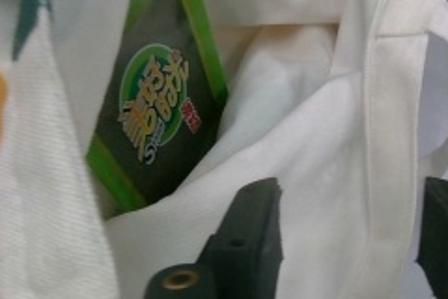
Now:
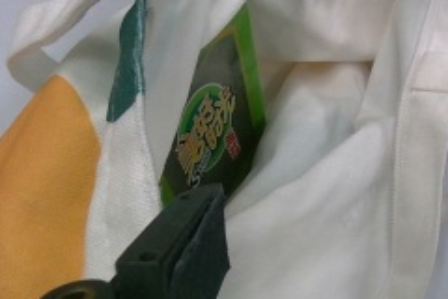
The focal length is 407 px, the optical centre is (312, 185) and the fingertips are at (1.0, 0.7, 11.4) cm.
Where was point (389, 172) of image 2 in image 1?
[360, 131]
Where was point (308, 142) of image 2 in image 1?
[272, 105]
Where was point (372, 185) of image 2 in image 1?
[344, 146]
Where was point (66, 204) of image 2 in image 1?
out of view
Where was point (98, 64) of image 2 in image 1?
[5, 9]
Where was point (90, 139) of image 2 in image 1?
out of view
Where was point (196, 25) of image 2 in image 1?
out of view
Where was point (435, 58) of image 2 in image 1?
[400, 1]
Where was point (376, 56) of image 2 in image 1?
[341, 16]
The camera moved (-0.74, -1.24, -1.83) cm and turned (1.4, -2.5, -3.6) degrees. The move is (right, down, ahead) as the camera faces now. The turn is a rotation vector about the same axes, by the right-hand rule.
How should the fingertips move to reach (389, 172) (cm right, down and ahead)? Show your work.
Match in image 1: (360, 131)
Lens distortion: small
Corrected for the turn = (360, 131) rotated by (-1.4, 2.5, 3.6) degrees = (381, 144)
Parallax in y = 144 − 172 = -28 px
Pixels from centre = 144 − 185 = -41 px
Depth = (focal length × move down − pixels from centre × move ahead) ÷ parallax = (407 × (-1.24) − (-41) × (-1.83)) ÷ (-28) = (-504.68 − 75.03) ÷ (-28) = -579.71 ÷ (-28) = 20.7 cm
Right of the camera = (x − centre x) × depth ÷ focal length = (389 − 312) × 20.7 ÷ 407 = 3.9 cm
Down from the camera = (y − centre y) × depth ÷ focal length = (172 − 185) × 20.7 ÷ 407 = -0.7 cm
Offset = (right, down, depth) − fingertips = (3.9, -0.7, 20.7) − (1.0, 0.7, 11.4) = (2.9, -1.4, 9.3) cm
Would the fingertips close on that exact spot? no
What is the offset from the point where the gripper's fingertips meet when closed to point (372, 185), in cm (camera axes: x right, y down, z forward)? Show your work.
Match in image 1: (344, 146)
Lens distortion: small
Corrected for the turn = (344, 146) rotated by (-1.4, 2.5, 3.6) degrees = (364, 159)
Parallax in y = 159 − 185 = -26 px
Pixels from centre = 159 − 185 = -26 px
Depth = (focal length × move down − pixels from centre × move ahead) ÷ parallax = (407 × (-1.24) − (-26) × (-1.83)) ÷ (-26) = (-504.68 − 47.58) ÷ (-26) = -552.26 ÷ (-26) = 21.2 cm
Right of the camera = (x − centre x) × depth ÷ focal length = (372 − 312) × 21.2 ÷ 407 = 3.1 cm
Down from the camera = (y − centre y) × depth ÷ focal length = (185 − 185) × 21.2 ÷ 407 = 0.0 cm
Offset = (right, down, depth) − fingertips = (3.1, 0.0, 21.2) − (1.0, 0.7, 11.4) = (2.1, -0.7, 9.8) cm
Would the fingertips close on that exact spot? no
